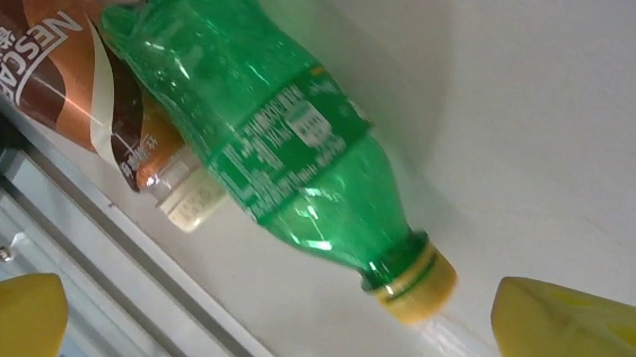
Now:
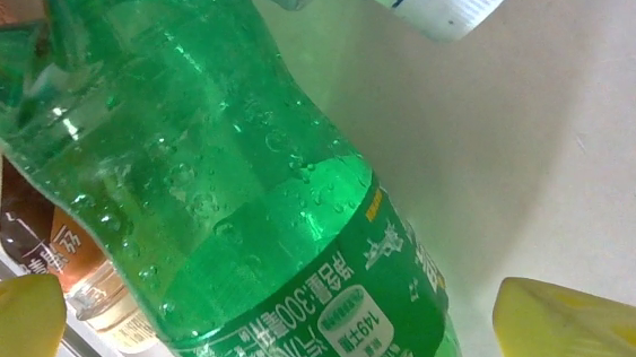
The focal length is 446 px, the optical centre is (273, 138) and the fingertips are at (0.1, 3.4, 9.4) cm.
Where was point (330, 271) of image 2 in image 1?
[289, 92]
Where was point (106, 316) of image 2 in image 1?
[170, 201]
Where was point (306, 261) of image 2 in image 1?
[276, 87]
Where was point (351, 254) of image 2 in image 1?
[301, 85]
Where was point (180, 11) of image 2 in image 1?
out of view
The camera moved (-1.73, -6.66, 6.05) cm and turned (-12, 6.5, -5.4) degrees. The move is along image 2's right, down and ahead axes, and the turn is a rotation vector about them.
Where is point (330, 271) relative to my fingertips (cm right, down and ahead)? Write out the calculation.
Match in image 1: (289, 92)
Lens distortion: small
With the camera's turn undone = (289, 92) rotated by (12, -6.5, 5.4) degrees = (247, -7)
Shift in y = -7 - 271 = -278 px
Pixels from centre = -7 - 138 = -145 px
Depth = (focal length * move down - pixels from centre * move ahead) / shift = (446 * (-6.66) - (-145) * 6.05) / (-278) = (-2970.36 - (-877.25)) / (-278) = -2093.11 / (-278) = 7.5 cm
Right of the camera = (x - centre x) * depth / focal length = (330 - 273) * 7.5 / 446 = 1.0 cm
Down from the camera = (y - centre y) * depth / focal length = (271 - 138) * 7.5 / 446 = 2.2 cm
From the fingertips = (right, down, depth) - fingertips = (1.0, 2.2, 7.5) - (0.1, 3.4, 9.4) = (0.9, -1.2, -1.9) cm
Between the fingers? no
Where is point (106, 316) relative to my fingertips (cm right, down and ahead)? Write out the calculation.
Match in image 1: (170, 201)
Lens distortion: small
With the camera's turn undone = (170, 201) rotated by (12, -6.5, 5.4) degrees = (114, 95)
Shift in y = 95 - 316 = -221 px
Pixels from centre = 95 - 138 = -43 px
Depth = (focal length * move down - pixels from centre * move ahead) / shift = (446 * (-6.66) - (-43) * 6.05) / (-221) = (-2970.36 - (-260.15)) / (-221) = -2710.21 / (-221) = 12.3 cm
Right of the camera = (x - centre x) * depth / focal length = (106 - 273) * 12.3 / 446 = -4.6 cm
Down from the camera = (y - centre y) * depth / focal length = (316 - 138) * 12.3 / 446 = 4.9 cm
From the fingertips = (right, down, depth) - fingertips = (-4.6, 4.9, 12.3) - (0.1, 3.4, 9.4) = (-4.7, 1.5, 2.9) cm
Between the fingers? no
